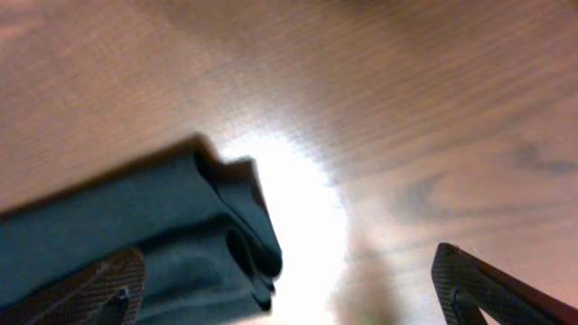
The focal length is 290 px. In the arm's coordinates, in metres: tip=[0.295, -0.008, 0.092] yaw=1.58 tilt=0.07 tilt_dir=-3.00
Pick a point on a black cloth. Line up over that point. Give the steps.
Black cloth: at (169, 208)
Where the gripper would land: (288, 156)
Error right in the picture ≈ -0.085 m
Error up in the picture ≈ -0.040 m
Picture right, in the arm's axes = (cos(yaw), sin(yaw)) = (cos(1.58), sin(1.58)) = (-0.009, 1.000)
Picture up, in the arm's axes = (-sin(yaw), cos(yaw)) = (-1.000, -0.009)
Move = error right · picture right + error up · picture up = -0.085 · (-0.009, 1.000) + (-0.040) · (-1.000, -0.009) = (0.041, -0.085) m
Goal = tip + move = (0.295, -0.008) + (0.041, -0.085) = (0.336, -0.093) m
Distance to move = √(0.041² + (-0.085)²) = 0.094 m
Lined up before moving (within 0.02 m)? 0.094 ≥ 0.02, so no
